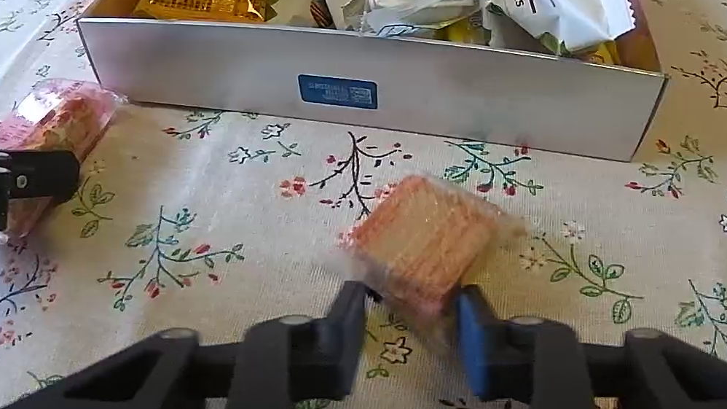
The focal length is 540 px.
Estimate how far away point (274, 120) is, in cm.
23.1
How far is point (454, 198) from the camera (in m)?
0.157
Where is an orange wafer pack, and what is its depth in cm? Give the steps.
Location: (425, 247)
Edge pixels: (388, 302), (466, 191)
Size in the image = √((466 - 388)² + (302 - 191)²) = 136 px
Actual size ≈ 3.9 cm
Depth = focal length · actual size / size in the image = 540 · 3.9 / 136 = 15.5 cm
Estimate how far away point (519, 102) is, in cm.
20.5
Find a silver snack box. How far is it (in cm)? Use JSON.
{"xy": [370, 93], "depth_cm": 21.3}
